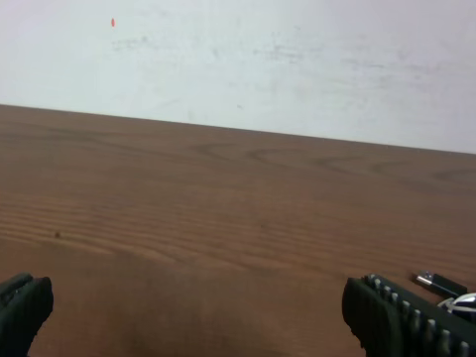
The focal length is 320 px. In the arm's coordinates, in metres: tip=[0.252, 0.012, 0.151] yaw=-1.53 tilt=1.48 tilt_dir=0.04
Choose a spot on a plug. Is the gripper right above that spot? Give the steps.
Plug: at (435, 283)
Where the gripper would land: below the picture
Offset right in the picture ≈ 0.246 m
Offset up in the picture ≈ 0.151 m
Picture right, in the arm's axes = (cos(yaw), sin(yaw)) = (cos(-1.53), sin(-1.53)) = (0.041, -0.999)
Picture up, in the arm's axes = (-sin(yaw), cos(yaw)) = (0.999, 0.041)
Move = offset right × picture right + offset up × picture up = 0.246 × (0.041, -0.999) + 0.151 × (0.999, 0.041) = (0.161, -0.240) m
Goal = tip + move = (0.252, 0.012) + (0.161, -0.240) = (0.413, -0.228) m
Distance to move = √(0.161² + (-0.240)²) = 0.289 m
Lined up (within 0.02 m)? 0.289 ≥ 0.02, so no
